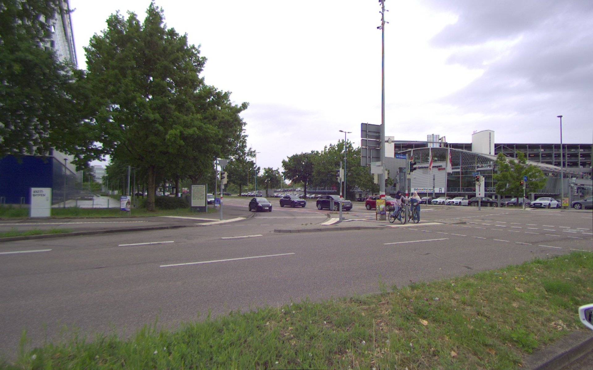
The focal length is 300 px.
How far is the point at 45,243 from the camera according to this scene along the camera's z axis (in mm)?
8450

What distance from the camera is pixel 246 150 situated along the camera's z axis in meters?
38.3

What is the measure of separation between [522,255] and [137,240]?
33.5 ft

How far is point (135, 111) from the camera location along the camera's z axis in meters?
20.9

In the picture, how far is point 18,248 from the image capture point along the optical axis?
307 inches

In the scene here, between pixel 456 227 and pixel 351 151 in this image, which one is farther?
pixel 351 151

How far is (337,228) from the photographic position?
12.4 m

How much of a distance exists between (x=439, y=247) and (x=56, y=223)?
47.9 feet

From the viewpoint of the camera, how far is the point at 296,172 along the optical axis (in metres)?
74.1

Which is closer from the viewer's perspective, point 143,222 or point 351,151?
point 143,222

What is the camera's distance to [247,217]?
20.0 meters

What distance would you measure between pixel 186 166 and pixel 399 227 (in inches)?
756

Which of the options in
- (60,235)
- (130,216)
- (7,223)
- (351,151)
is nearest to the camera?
(60,235)

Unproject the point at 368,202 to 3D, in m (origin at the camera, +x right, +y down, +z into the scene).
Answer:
(7.37, 1.54, 31.92)

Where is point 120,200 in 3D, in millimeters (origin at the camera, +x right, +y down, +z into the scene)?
(-10838, 780, 18524)

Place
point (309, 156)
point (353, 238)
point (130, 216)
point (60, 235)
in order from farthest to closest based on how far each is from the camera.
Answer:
point (309, 156) > point (130, 216) > point (60, 235) > point (353, 238)

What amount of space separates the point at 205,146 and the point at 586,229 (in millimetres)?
25985

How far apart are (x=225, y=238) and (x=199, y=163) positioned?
68.7 ft

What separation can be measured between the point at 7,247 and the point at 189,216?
11197 mm

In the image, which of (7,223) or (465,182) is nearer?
(7,223)

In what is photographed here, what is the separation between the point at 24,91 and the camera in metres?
16.8

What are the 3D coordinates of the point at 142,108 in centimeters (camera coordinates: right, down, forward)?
(-1025, -501, 2000)

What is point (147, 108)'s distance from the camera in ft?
66.3
